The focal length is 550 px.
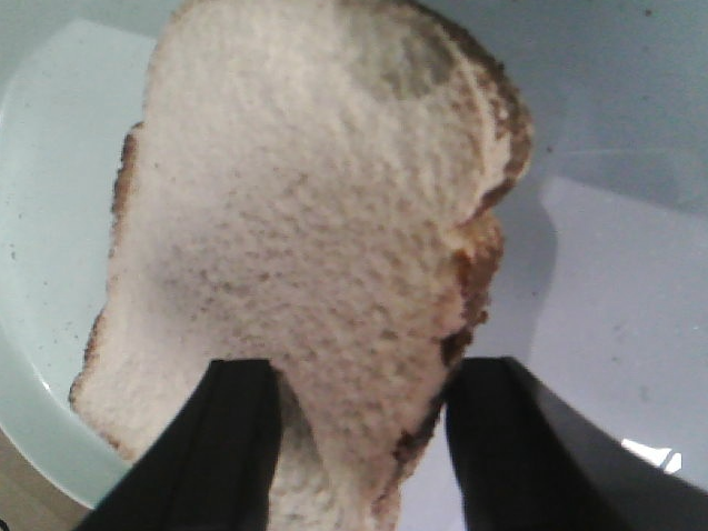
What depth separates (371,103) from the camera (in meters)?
0.109

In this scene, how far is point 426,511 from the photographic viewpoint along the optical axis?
0.163 metres

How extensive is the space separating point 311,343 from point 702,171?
0.096 metres

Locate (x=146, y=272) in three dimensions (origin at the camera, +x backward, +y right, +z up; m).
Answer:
(-0.147, -0.056, -0.002)

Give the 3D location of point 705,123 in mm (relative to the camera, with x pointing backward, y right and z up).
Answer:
(-123, 79, 32)

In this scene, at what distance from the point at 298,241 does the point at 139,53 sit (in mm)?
106

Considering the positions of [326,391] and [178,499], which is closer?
[178,499]

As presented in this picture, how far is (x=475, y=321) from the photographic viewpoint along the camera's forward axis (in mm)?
110

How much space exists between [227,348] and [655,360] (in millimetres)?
103

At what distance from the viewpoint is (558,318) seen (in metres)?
0.141

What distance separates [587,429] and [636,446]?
2.53 inches

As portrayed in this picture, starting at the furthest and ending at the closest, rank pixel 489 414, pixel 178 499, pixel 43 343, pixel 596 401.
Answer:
1. pixel 43 343
2. pixel 596 401
3. pixel 489 414
4. pixel 178 499

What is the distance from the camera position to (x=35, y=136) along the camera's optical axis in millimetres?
208

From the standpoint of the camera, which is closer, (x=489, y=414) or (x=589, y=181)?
(x=489, y=414)

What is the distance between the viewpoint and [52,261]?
8.36 inches

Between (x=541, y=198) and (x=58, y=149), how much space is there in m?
0.172

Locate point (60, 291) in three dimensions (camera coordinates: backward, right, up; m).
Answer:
(-0.212, -0.113, -0.010)

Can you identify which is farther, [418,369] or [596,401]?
[596,401]

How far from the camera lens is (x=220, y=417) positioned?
9.4 cm

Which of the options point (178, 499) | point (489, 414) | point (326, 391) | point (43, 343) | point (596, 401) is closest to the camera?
point (178, 499)

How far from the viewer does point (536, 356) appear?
145 mm

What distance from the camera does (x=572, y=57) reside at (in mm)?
133

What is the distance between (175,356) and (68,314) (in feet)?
0.302
